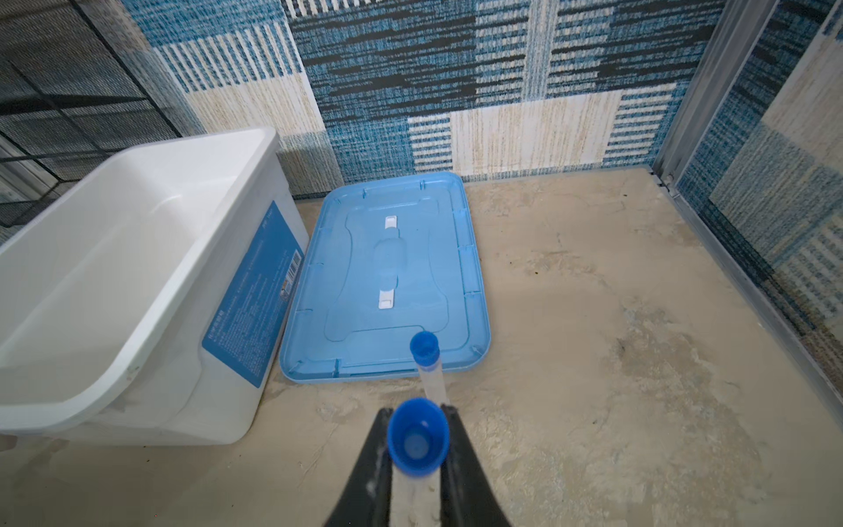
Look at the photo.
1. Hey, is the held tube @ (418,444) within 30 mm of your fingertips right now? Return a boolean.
true
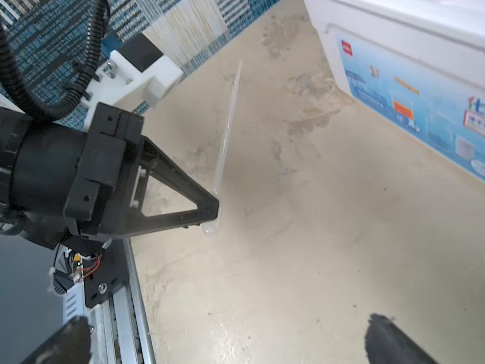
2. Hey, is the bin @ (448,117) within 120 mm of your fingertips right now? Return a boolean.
false
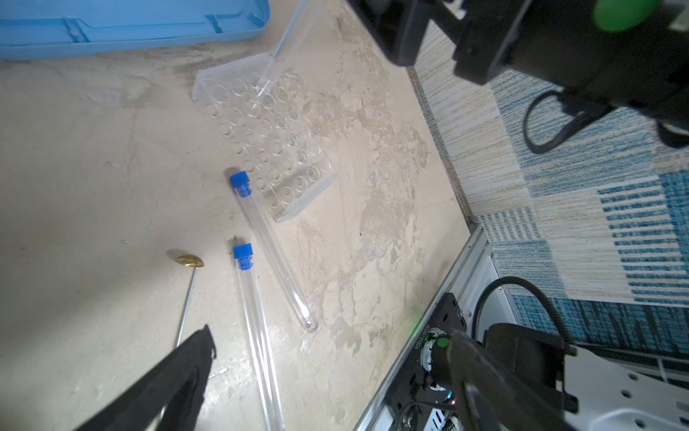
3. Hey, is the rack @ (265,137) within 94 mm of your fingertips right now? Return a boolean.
false
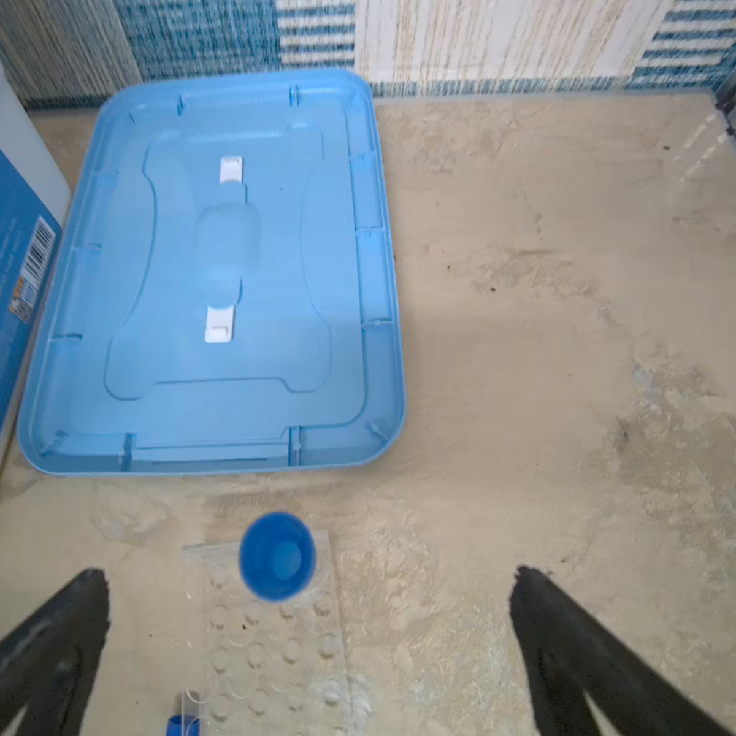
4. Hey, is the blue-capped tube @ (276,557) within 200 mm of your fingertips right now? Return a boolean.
true
